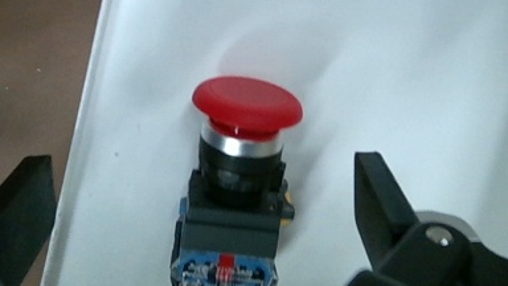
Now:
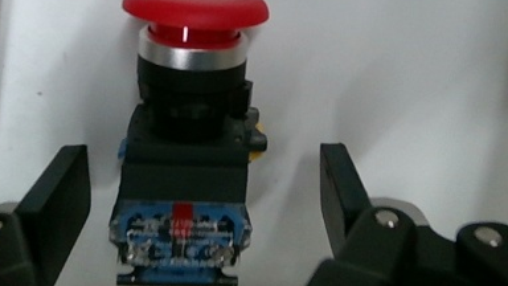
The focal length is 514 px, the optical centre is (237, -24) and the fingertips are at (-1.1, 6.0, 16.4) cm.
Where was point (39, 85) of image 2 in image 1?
[116, 147]
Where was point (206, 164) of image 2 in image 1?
[246, 226]
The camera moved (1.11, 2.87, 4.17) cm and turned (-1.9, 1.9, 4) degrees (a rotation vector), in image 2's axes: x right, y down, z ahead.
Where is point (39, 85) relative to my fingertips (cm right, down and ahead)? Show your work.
Match in image 1: (116, 147)
Lens distortion: small
Corrected for the turn = (116, 147) rotated by (1.9, -1.9, -4) degrees = (111, 138)
Shift in x = 111 − 39 = 72 px
Pixels from centre = 111 − 237 = -126 px
Depth = (focal length × move right − pixels from centre × move ahead) / shift = (514 × 1.11 − (-126) × 4.17) / 72 = (570.54 − (-525.42)) / 72 = 1095.96 / 72 = 15.2 cm
Right of the camera = (x − centre x) × depth / focal length = (39 − 237) × 15.2 / 514 = -5.9 cm
Down from the camera = (y − centre y) × depth / focal length = (85 − (-24)) × 15.2 / 514 = 3.2 cm
From the fingertips = (right, down, depth) − fingertips = (-5.9, 3.2, 15.2) − (-1.1, 6.0, 16.4) = (-4.8, -2.8, -1.2) cm
Would the fingertips close on that exact spot? no
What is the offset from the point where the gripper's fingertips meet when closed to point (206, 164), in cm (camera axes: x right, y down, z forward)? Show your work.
Match in image 1: (246, 226)
Lens distortion: small
Corrected for the turn = (246, 226) rotated by (1.9, -1.9, -4) degrees = (246, 205)
Shift in y = 205 − 164 = 41 px
Pixels from centre = 205 − (-24) = 229 px
Depth = (focal length × move down − pixels from centre × move ahead) / shift = (514 × 2.87 − 229 × 4.17) / 41 = (1475.18 − 954.93) / 41 = 520.25 / 41 = 12.7 cm
Right of the camera = (x − centre x) × depth / focal length = (206 − 237) × 12.7 / 514 = -0.8 cm
Down from the camera = (y − centre y) × depth / focal length = (164 − (-24)) × 12.7 / 514 = 4.6 cm
From the fingertips = (right, down, depth) − fingertips = (-0.8, 4.6, 12.7) − (-1.1, 6.0, 16.4) = (0.3, -1.4, -3.7) cm
Would the fingertips close on that exact spot? maybe
